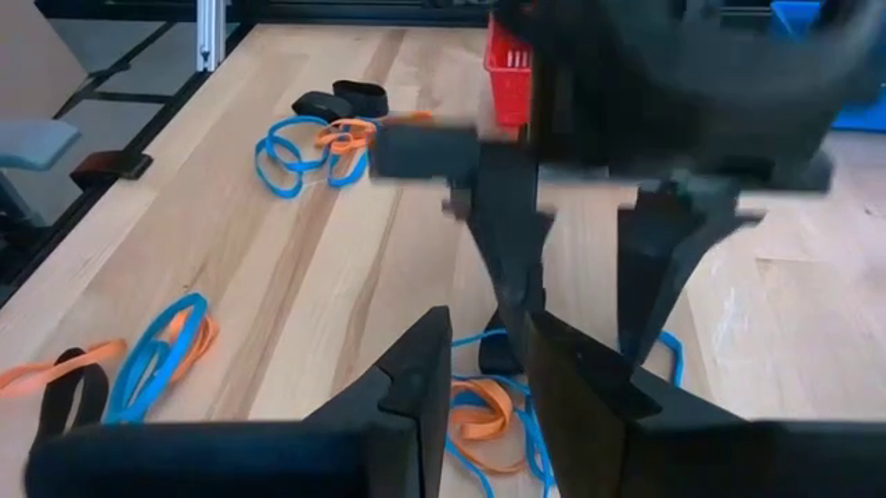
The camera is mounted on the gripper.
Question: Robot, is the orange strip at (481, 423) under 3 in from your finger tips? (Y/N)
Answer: N

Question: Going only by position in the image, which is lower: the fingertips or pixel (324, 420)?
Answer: pixel (324, 420)

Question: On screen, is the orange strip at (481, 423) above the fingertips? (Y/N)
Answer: N

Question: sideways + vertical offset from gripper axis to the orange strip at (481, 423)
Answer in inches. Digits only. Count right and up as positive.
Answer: +0.2, -3.9

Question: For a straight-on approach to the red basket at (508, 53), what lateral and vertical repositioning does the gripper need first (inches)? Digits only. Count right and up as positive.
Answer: +1.9, +3.2

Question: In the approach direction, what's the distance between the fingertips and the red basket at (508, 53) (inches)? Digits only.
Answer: 14.5

